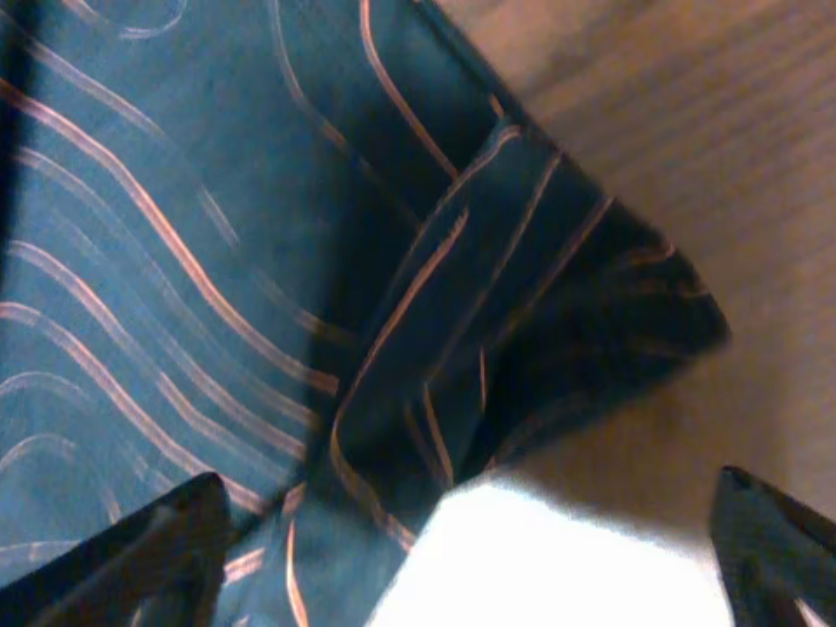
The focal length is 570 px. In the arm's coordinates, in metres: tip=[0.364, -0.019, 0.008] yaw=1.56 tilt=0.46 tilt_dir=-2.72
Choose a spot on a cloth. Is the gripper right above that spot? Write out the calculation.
Cloth: pixel (333, 281)
Spot straight below the gripper: (487, 477)
Offset right in the picture ≈ -0.037 m
Offset up in the picture ≈ 0.041 m
Picture right, in the arm's axes = (cos(yaw), sin(yaw)) = (cos(1.56), sin(1.56)) = (0.011, 1.000)
Picture up, in the arm's axes = (-sin(yaw), cos(yaw)) = (-1.000, 0.011)
Move = offset right × picture right + offset up × picture up = -0.037 × (0.011, 1.000) + 0.041 × (-1.000, 0.011) = (-0.041, -0.037) m
New position = tip + move = (0.364, -0.019) + (-0.041, -0.037) = (0.323, -0.056) m
Distance to move = √((-0.041)² + (-0.037)²) = 0.055 m
Lined up (within 0.02 m)? 0.055 ≥ 0.02, so no
